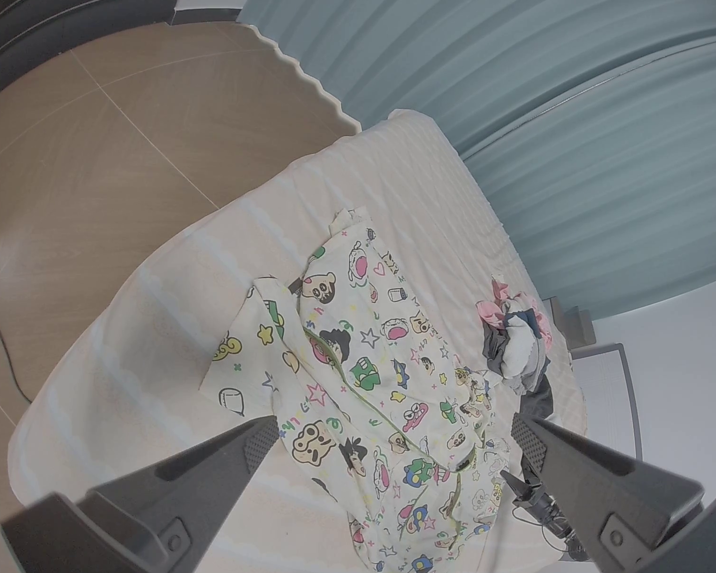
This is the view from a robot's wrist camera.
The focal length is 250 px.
The distance from the camera to point x=336, y=112 is 51.1 inches.
The distance from the camera to point x=484, y=357 is 21.7 inches.
The estimated depth of point x=410, y=440 from the camera is 12.1 inches.
From the camera, point x=247, y=92 is more distant than point x=424, y=179 by 10.4 inches.
Along the camera's viewing axis, point x=381, y=182 is 20.3 inches out.
Looking through the camera, point x=449, y=367 is about 17.3 inches away.
The actual distance between point x=449, y=367 and point x=381, y=182 is close to 16.3 inches.
